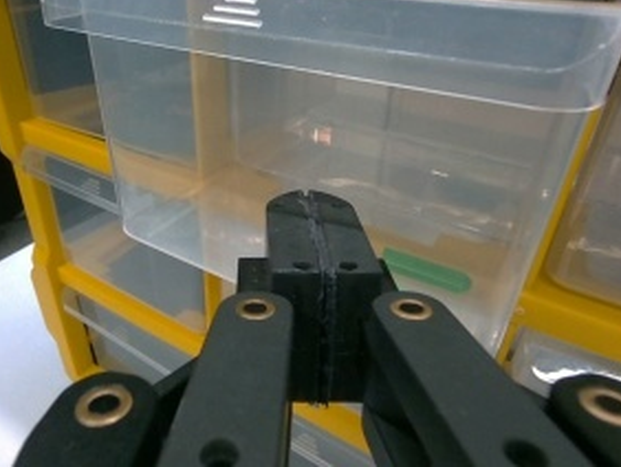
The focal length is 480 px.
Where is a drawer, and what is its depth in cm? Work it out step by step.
Pixel: (161, 280)
Edge pixels: (24, 154), (199, 329)
Span in pixels = sqrt((199 - 24)^2 + (329 - 154)^2) = 247 px
Physical span ≈ 12.9 cm
Distance = focal length * physical span / span in pixels = 480 * 12.9 / 247 = 25.1 cm
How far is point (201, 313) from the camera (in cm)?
23.8
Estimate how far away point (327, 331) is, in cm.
8.7
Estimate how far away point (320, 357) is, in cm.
8.8
